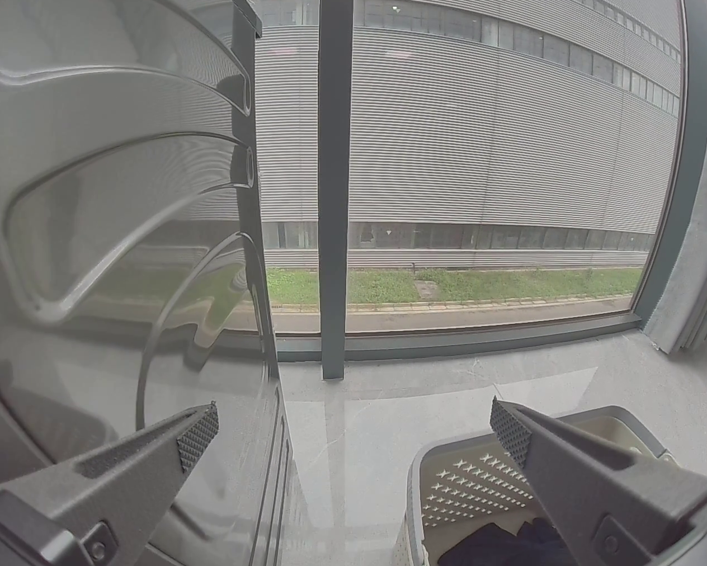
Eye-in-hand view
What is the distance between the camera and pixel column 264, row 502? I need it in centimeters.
Approximately 35.4 cm.
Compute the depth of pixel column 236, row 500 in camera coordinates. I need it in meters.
0.247 m, roughly.
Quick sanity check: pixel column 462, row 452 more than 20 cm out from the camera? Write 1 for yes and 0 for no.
1
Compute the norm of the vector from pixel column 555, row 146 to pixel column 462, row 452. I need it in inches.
Roughly 36.1 in in a straight line.
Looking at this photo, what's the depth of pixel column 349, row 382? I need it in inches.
Roughly 34.6 in.
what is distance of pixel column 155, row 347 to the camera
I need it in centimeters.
It's roughly 14.4 cm from the lens.
